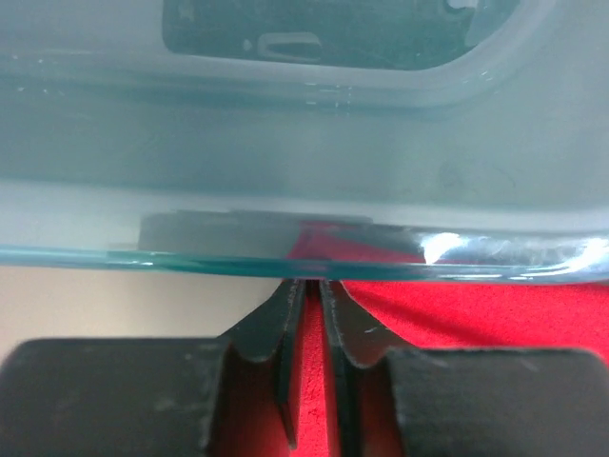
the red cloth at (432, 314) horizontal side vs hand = right
